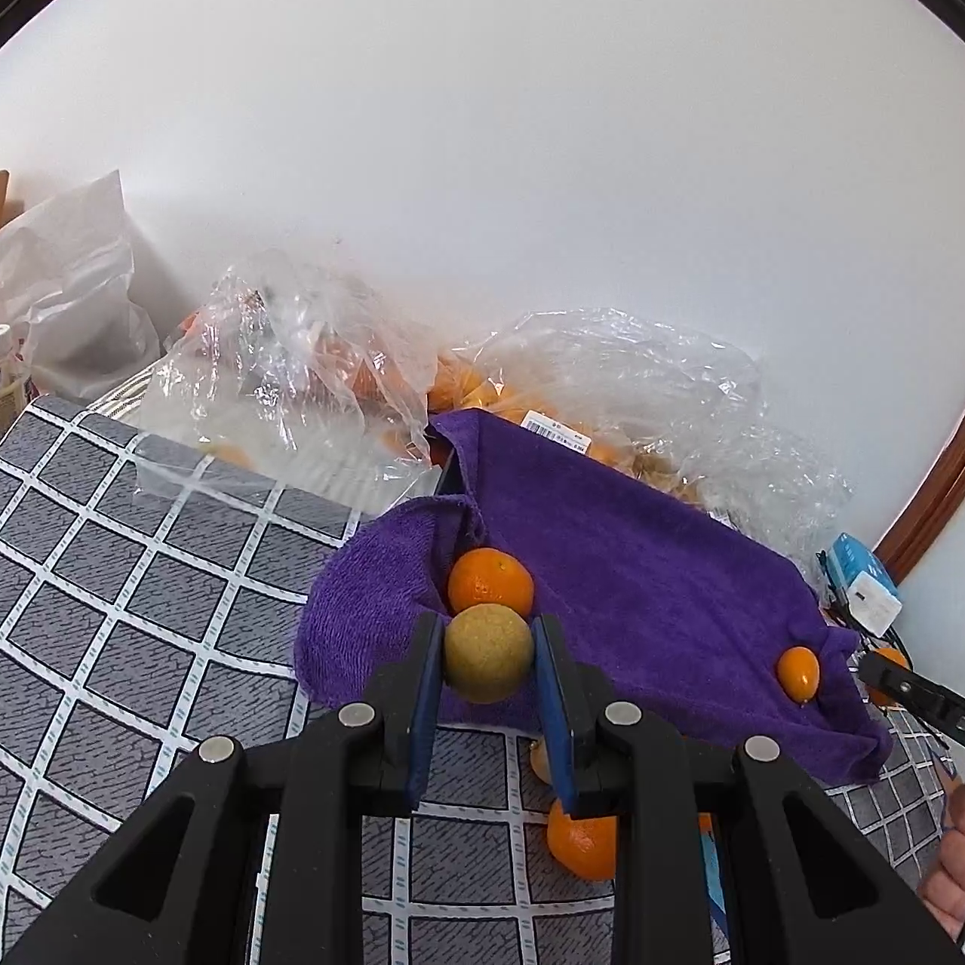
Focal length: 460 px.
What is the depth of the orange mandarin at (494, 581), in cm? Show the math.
Real size ≈ 4.0 cm
Edges: (447, 580), (534, 583)
Size in pixels = √((534 - 447)² + (583 - 580)²) = 87 px
Depth = focal length × real size / size in pixels = 460 × 4.0 / 87 = 21.1 cm
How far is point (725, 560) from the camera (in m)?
0.361
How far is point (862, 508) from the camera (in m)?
0.535
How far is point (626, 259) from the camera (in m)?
0.386
